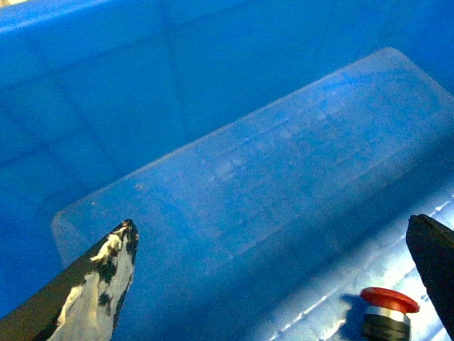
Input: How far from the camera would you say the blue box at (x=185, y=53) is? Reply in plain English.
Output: Around 0.212 m.
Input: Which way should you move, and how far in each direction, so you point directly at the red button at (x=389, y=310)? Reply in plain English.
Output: Shift it 0.092 m to the right and 0.137 m down.
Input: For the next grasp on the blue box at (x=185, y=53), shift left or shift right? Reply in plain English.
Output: Easy: left.
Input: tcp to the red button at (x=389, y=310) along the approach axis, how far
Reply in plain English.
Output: Around 0.065 m to go.
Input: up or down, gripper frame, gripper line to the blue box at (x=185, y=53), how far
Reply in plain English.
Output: 0.022 m up in the wrist view.
